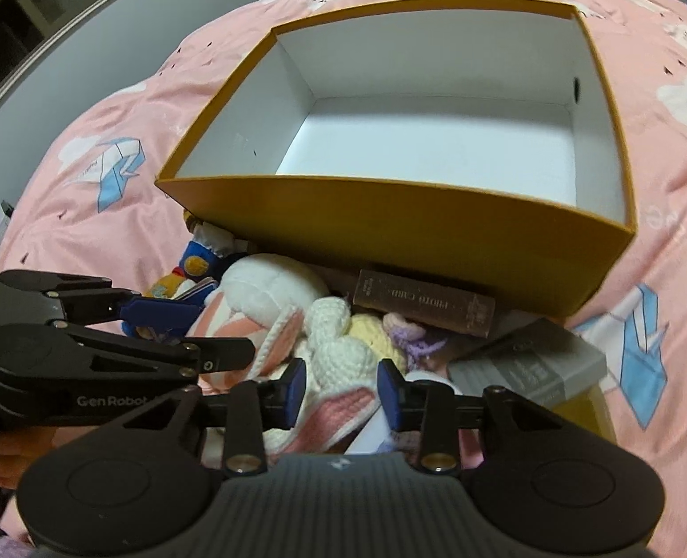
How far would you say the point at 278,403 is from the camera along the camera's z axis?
90 mm

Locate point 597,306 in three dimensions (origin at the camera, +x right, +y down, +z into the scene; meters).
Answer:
(0.153, 0.016, 0.157)

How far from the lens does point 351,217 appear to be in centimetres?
16.2

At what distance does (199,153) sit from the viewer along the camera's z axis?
0.233 metres

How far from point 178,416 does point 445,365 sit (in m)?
0.160

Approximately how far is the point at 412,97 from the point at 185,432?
32.7 cm

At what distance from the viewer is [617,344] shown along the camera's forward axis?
13.9 centimetres

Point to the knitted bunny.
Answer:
[344,357]

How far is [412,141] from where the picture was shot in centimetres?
26.7

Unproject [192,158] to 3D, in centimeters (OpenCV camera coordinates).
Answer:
(-11.7, -9.4, 22.8)

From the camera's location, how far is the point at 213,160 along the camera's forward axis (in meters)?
0.245

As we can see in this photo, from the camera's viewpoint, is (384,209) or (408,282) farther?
(408,282)

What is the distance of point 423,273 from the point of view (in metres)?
0.195

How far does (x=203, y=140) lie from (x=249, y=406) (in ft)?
0.753

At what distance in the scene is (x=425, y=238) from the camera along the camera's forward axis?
6.10 inches

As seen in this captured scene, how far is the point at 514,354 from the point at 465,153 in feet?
0.528

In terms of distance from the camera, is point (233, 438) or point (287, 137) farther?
point (287, 137)
